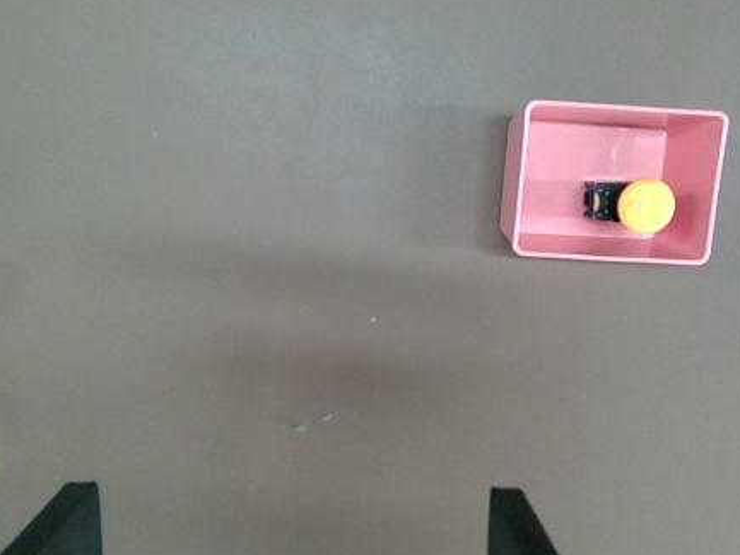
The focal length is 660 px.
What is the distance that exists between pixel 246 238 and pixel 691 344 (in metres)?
0.386

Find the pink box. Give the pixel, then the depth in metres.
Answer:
(520,186), 0.470 metres

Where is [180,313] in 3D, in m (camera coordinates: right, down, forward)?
(-0.157, 0.030, 0.542)

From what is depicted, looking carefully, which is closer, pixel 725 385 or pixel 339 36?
pixel 339 36

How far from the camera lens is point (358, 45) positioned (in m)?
0.511

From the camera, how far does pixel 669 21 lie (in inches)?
20.54

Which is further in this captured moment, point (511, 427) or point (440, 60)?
point (511, 427)

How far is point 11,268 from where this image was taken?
1.731 ft

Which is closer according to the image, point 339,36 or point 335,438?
point 339,36

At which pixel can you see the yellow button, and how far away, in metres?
(643, 205), 0.463 metres

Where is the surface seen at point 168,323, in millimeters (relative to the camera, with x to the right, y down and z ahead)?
(-168, 38, 544)

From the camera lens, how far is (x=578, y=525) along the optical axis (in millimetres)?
598

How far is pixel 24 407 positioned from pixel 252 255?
0.236m

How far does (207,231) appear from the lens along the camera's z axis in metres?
0.531

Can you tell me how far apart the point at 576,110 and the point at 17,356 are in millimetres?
487

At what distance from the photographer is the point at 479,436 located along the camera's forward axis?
0.578m

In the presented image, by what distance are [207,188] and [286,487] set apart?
10.46 inches

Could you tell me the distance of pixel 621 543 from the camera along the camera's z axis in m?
0.604

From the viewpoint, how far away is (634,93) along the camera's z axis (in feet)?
1.741
